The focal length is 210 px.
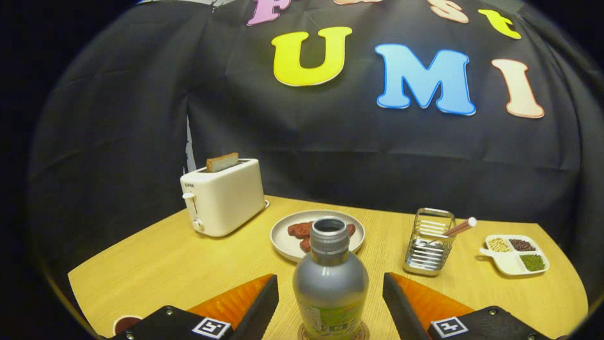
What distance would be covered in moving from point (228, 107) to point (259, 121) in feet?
0.661

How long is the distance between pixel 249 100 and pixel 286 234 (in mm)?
639

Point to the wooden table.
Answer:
(176, 265)

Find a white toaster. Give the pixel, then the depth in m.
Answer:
[224, 195], 0.473 m

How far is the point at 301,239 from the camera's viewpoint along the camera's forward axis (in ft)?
1.323

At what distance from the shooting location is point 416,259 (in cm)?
26.6

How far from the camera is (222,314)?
7.6cm

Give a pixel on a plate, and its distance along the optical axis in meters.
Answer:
(285,239), 0.410 meters

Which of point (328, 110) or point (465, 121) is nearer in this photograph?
point (465, 121)

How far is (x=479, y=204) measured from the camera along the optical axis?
1.527 ft

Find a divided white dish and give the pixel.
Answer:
[516, 255]

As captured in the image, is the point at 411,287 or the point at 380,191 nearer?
the point at 411,287

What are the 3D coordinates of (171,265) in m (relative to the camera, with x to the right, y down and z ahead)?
(-0.296, 0.218, 0.344)

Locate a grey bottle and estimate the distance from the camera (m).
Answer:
[330, 284], 0.114 m

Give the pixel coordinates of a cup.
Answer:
(126, 324)

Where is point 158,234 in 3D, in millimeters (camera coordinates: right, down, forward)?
(-430, 190, 480)

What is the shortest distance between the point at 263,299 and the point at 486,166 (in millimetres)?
672

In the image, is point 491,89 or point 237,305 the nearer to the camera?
point 237,305

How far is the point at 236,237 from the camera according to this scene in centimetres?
45.2

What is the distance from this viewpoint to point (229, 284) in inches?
11.44

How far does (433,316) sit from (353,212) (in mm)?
467

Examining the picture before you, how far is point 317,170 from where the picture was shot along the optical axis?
725 millimetres

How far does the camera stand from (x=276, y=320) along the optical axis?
0.206m
